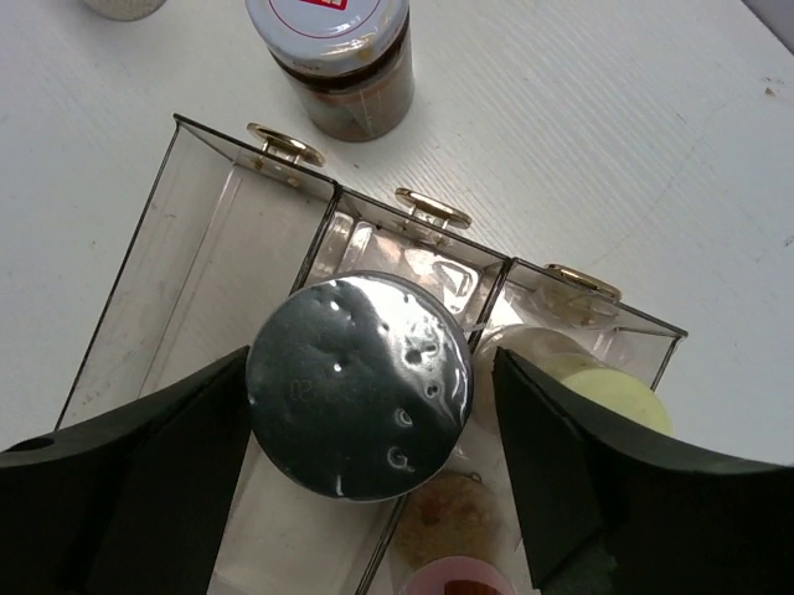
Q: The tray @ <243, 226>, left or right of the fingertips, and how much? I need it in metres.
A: About 0.082 m left, I think.
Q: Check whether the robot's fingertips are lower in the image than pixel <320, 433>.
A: No.
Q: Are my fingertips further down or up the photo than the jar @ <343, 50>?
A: In the photo, the fingertips appear further down.
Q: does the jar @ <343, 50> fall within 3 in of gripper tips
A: No
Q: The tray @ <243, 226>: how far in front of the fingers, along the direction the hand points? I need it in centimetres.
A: Still 12.6 cm.
